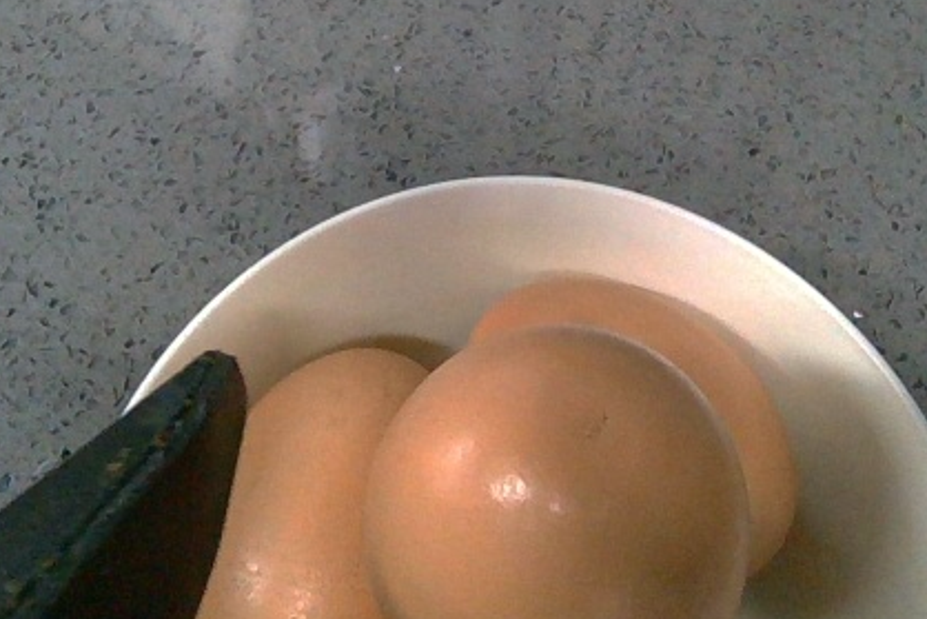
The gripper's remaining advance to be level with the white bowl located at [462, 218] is 5 cm.
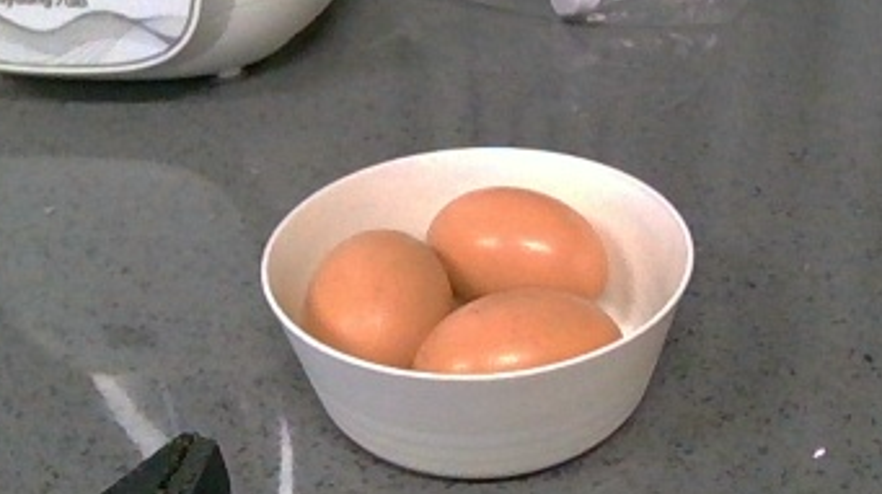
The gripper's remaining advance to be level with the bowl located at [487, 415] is 12 cm.
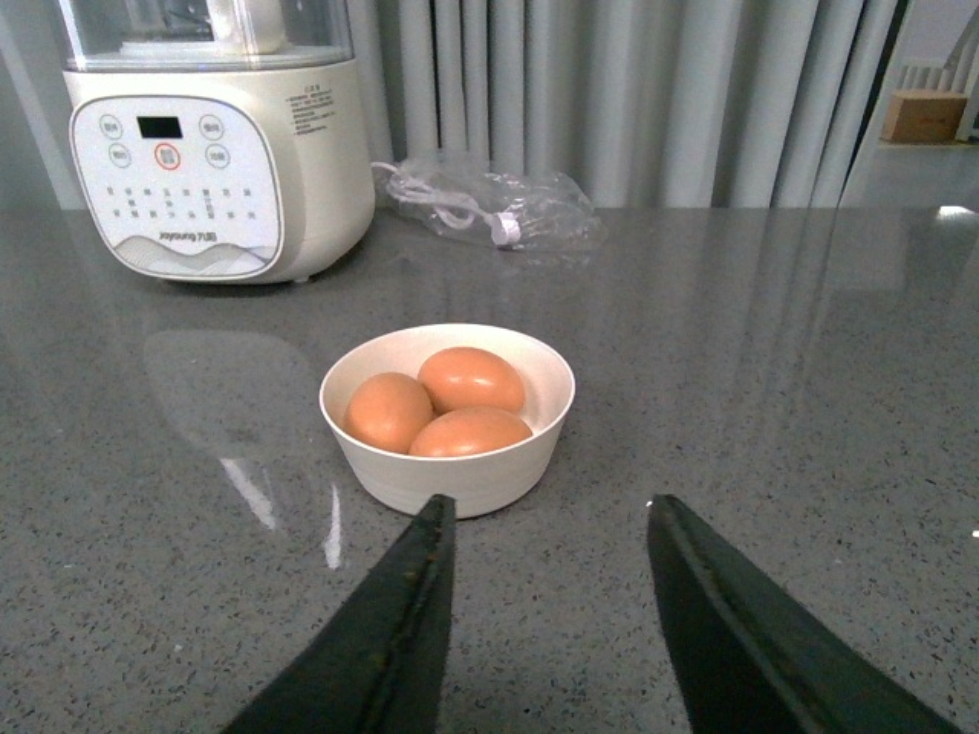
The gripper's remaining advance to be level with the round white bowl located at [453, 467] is 12 cm.
